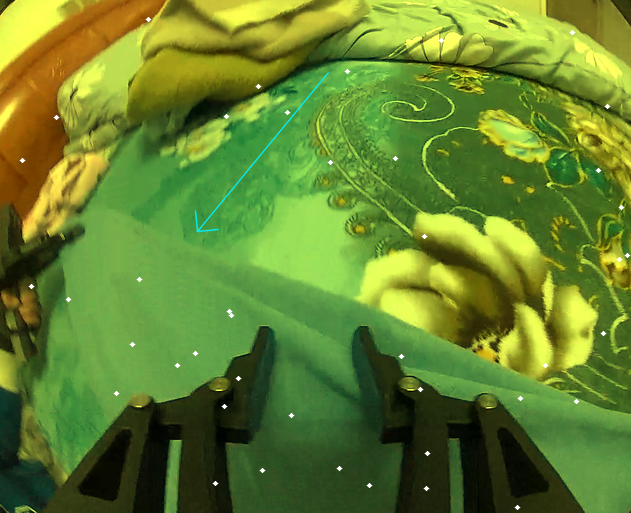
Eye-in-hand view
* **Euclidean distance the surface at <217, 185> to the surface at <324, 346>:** 19.9 centimetres
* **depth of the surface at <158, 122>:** 35.9 centimetres
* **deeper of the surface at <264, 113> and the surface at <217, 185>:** the surface at <264, 113>
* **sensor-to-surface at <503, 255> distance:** 13.2 centimetres
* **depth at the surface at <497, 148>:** 17.4 centimetres
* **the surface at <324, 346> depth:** 11.6 centimetres
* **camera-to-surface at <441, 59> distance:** 26.4 centimetres
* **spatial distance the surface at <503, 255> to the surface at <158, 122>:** 49.9 centimetres
